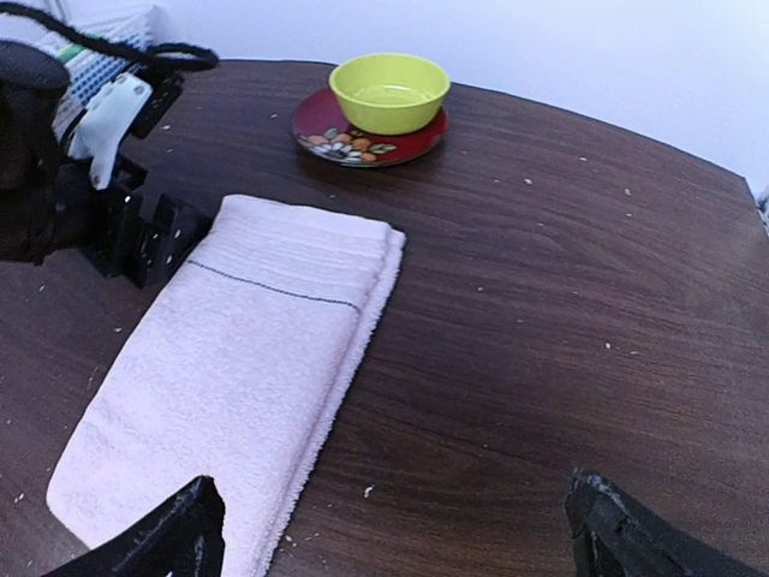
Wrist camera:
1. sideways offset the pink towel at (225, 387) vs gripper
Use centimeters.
left: 10.6 centimeters
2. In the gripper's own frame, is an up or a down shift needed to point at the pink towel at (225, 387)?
down
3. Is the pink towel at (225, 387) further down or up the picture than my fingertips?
up
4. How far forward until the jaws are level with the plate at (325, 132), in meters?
0.349 meters
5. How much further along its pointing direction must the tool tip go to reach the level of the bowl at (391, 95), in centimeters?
38.0 centimeters
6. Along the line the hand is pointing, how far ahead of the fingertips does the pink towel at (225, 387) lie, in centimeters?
12.8 centimeters
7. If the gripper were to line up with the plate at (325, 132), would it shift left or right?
left
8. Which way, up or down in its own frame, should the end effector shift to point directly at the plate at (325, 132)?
up
